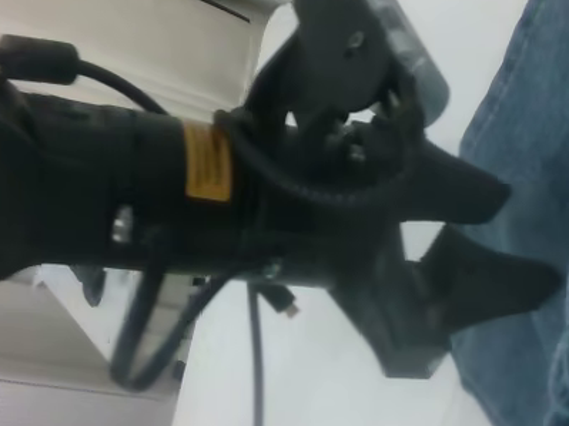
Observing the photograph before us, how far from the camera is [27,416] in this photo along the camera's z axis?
9.886ft

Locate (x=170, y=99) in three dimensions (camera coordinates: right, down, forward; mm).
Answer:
(-125, -125, 970)

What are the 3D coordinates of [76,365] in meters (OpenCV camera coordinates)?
(-0.781, 0.574, 3.262)

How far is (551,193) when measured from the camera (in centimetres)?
41.4

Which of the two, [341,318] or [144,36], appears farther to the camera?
[144,36]

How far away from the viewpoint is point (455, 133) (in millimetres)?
523

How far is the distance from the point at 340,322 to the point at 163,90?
43.8 cm

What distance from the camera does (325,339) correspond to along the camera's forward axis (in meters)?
0.64

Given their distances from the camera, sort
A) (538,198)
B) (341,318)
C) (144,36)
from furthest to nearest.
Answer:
(144,36) > (341,318) > (538,198)

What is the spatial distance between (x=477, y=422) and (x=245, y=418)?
0.33m

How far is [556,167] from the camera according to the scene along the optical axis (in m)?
0.41

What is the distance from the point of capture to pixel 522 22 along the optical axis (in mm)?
459

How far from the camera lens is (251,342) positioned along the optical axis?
0.77m

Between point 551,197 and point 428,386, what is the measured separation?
5.91 inches

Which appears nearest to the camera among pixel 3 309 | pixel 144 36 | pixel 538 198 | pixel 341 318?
pixel 538 198

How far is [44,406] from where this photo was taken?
9.954ft

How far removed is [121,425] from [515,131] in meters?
2.91

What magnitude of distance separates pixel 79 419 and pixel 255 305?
8.218 feet

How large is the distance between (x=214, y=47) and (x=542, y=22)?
594mm

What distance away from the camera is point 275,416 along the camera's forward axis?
0.69m

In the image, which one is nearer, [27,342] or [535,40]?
[535,40]

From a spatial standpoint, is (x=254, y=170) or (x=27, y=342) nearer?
(x=254, y=170)

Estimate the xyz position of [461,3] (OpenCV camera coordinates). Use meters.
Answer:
(0.110, -0.130, 0.548)
